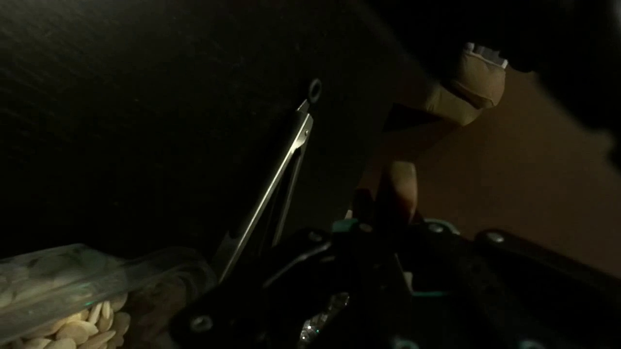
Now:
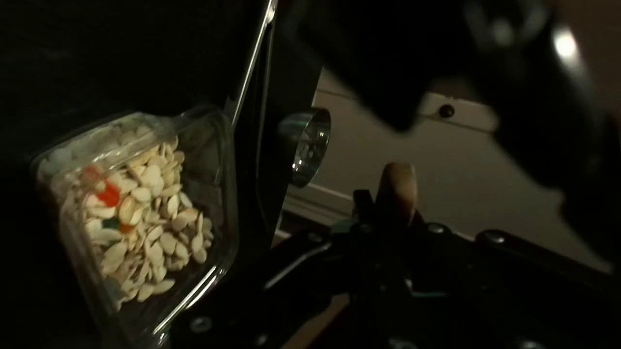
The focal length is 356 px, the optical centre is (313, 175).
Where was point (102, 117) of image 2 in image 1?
[4, 247]
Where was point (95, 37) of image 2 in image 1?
[32, 126]
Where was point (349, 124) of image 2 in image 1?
hidden
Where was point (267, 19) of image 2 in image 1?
[295, 146]
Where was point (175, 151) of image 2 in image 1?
[118, 313]
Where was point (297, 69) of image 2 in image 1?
[320, 208]
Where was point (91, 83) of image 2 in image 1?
[1, 192]
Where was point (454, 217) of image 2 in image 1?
out of view
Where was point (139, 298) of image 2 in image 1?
out of view
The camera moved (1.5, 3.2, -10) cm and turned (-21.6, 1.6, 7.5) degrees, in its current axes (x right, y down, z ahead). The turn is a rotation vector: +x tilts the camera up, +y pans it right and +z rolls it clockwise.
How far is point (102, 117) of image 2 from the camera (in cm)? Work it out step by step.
Same point in image 1: (4, 247)
Lens distortion: small
With the camera's turn undone = (4, 247) rotated by (21.6, -1.6, -7.5) degrees = (-2, 152)
Disparity in x = -2 − 102 = -104 px
Pixels from centre = -2 − 313 = -315 px
Depth = (focal length × move right − pixels from centre × move ahead) ÷ disparity = (356 × 1.5 − (-315) × (-10)) ÷ (-104) = (534 − 3150) ÷ (-104) = -2616 ÷ (-104) = 25.2 cm
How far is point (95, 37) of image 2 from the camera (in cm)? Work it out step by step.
Same point in image 1: (32, 126)
Lens distortion: small
With the camera's turn undone = (32, 126) rotated by (21.6, -1.6, -7.5) degrees = (-33, 18)
Disparity in x = -33 − 95 = -128 px
Pixels from centre = -33 − 313 = -346 px
Depth = (focal length × move right − pixels from centre × move ahead) ÷ disparity = (356 × 1.5 − (-346) × (-10)) ÷ (-128) = (534 − 3460) ÷ (-128) = -2926 ÷ (-128) = 22.9 cm
